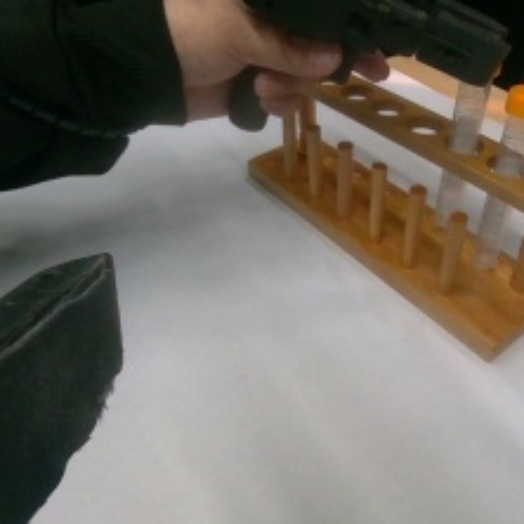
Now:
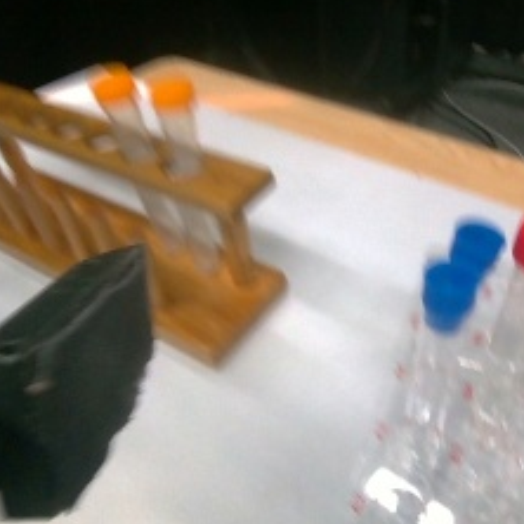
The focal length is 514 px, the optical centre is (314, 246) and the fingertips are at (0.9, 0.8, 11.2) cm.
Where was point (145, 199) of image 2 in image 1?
[443, 186]
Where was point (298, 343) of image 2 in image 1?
out of view
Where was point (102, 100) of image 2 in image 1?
[457, 93]
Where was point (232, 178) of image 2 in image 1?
out of view
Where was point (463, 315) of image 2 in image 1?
out of view
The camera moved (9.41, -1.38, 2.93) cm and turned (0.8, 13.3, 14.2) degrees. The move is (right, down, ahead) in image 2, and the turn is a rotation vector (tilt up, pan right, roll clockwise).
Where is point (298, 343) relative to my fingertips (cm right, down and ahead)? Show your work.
In image 1: out of view, so can't triangulate
Estimated depth ≈ 28.1 cm
Right of the camera = (x − centre x) × depth / focal length = (298 − 314) × 28.1 / 514 = -0.9 cm
Down from the camera = (y − centre y) × depth / focal length = (343 − 246) × 28.1 / 514 = 5.3 cm
From the fingertips = (right, down, depth) − fingertips = (-0.9, 5.3, 28.1) − (0.9, 0.8, 11.2) = (-1.8, 4.5, 16.9) cm
Is that point where the fingertips would close? no
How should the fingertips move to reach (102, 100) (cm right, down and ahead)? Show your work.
In image 1: (457, 93)
Lens distortion: small
With the camera's turn undone = (457, 93) rotated by (-0.8, -13.3, -14.2) degrees = (296, 90)
Parallax in x = 296 − 102 = 194 px
Pixels from centre = 296 − 314 = -18 px
Depth = (focal length × move right − pixels from centre × move ahead) / parallax = (514 × 9.41 − (-18) × 2.93) / 194 = (4836.74 − (-52.74)) / 194 = 4889.48 / 194 = 25.2 cm
Right of the camera = (x − centre x) × depth / focal length = (102 − 314) × 25.2 / 514 = -10.4 cm
Down from the camera = (y − centre y) × depth / focal length = (100 − 246) × 25.2 / 514 = -7.2 cm
From the fingertips = (right, down, depth) − fingertips = (-10.4, -7.2, 25.2) − (0.9, 0.8, 11.2) = (-11.3, -8.0, 14.0) cm
Is that point where the fingertips would close? no
